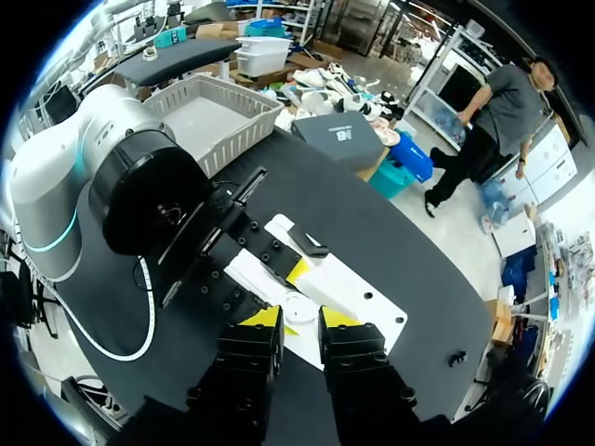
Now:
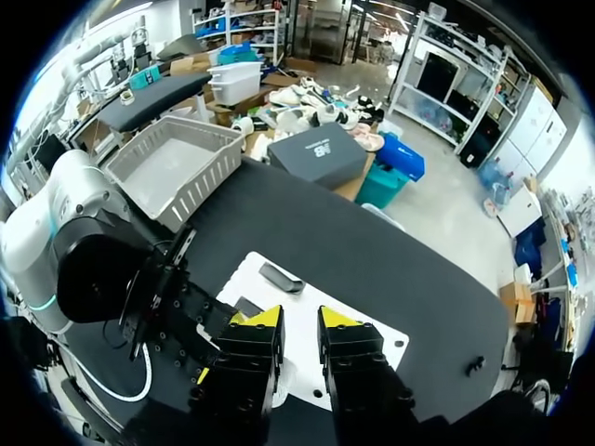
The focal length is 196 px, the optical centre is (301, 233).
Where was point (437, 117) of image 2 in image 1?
[452, 127]
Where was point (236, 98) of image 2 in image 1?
[260, 70]
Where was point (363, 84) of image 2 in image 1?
[383, 79]
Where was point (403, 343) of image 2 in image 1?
[402, 320]
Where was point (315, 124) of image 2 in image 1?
[339, 110]
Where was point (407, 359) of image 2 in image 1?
[404, 337]
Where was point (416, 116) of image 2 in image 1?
[432, 121]
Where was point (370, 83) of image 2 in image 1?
[391, 79]
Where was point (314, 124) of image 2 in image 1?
[338, 110]
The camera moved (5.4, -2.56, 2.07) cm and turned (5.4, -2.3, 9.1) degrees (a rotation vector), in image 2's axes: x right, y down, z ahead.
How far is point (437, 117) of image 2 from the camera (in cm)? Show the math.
In image 1: (452, 127)
Lens distortion: too large to triangulate
Depth by eye ≈ 191.6 cm
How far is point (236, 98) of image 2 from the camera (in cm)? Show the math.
In image 1: (260, 70)
Lens distortion: too large to triangulate
Depth by eye ≈ 126.0 cm
